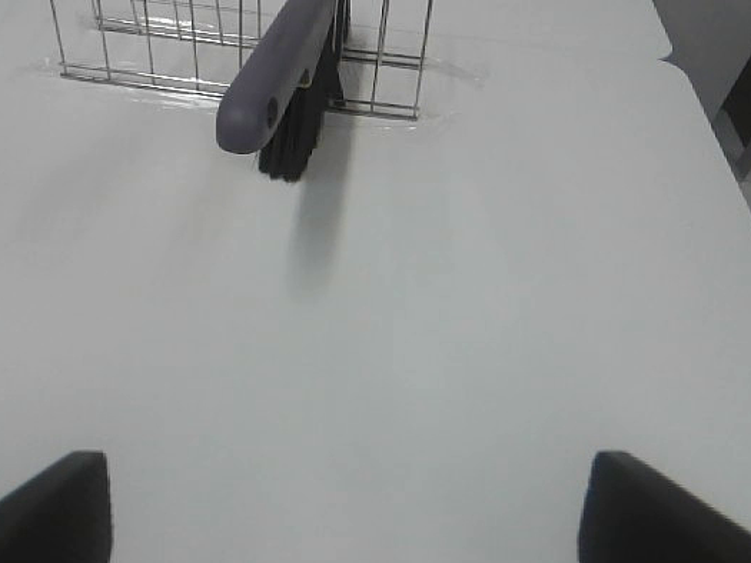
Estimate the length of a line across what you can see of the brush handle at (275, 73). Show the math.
Physical span: about 2.8 cm
Edge pixels: (251, 57), (295, 86)
Apparent span = sqrt((295 - 251)^2 + (86 - 57)^2) = 53 px
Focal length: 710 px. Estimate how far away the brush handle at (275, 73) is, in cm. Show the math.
Depth = focal length * physical span / apparent span = 710 * 2.8 / 53 = 37.5 cm
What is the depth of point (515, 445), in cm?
39.8
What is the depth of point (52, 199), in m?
0.50
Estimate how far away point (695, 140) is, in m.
0.61
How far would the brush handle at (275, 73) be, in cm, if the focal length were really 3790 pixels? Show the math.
Depth = focal length * physical span / apparent span = 3790 * 2.8 / 53 = 200.2 cm
